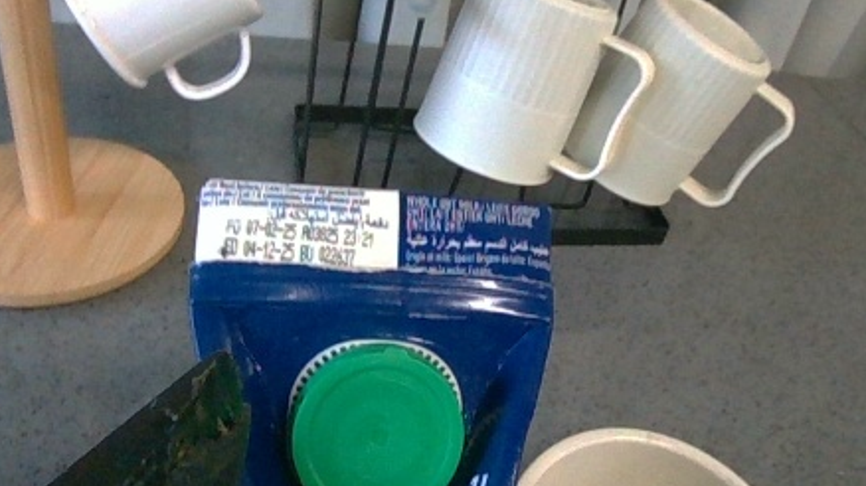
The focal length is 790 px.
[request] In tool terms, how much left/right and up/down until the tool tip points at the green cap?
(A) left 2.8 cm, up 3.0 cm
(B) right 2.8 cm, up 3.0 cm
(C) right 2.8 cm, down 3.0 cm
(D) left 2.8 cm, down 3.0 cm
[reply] D
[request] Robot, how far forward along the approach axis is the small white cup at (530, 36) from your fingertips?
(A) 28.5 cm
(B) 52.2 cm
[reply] A
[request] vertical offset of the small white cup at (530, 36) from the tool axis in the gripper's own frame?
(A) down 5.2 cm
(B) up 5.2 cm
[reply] A
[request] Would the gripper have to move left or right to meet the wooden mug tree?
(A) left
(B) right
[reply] A
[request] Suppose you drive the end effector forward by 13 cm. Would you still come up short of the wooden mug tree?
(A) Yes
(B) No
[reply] A
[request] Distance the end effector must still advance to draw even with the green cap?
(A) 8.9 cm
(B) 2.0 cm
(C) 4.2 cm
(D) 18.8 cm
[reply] B
